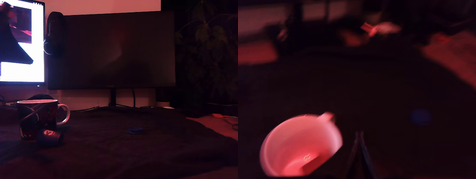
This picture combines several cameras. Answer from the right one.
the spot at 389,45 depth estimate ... 50.7 cm
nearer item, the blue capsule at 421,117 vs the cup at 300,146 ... the cup
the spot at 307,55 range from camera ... 44.4 cm
